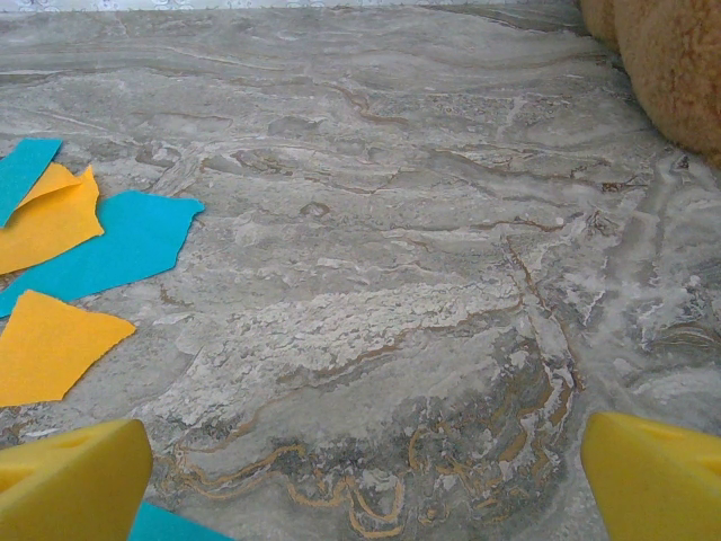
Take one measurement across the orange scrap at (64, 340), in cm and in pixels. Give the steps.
True size ≈ 4.1 cm
Edge pixels: (46, 400), (75, 306)
Size in pixels = sqrt((75 - 46)^2 + (400 - 306)^2) = 98 px
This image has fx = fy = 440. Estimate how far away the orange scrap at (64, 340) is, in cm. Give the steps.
Depth = focal length * true size / size in pixels = 440 * 4.1 / 98 = 18.4 cm
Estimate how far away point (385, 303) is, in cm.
19.0
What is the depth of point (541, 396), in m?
0.163
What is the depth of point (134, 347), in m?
0.176
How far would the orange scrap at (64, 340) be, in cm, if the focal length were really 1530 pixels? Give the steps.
Depth = focal length * true size / size in pixels = 1530 * 4.1 / 98 = 64.0 cm
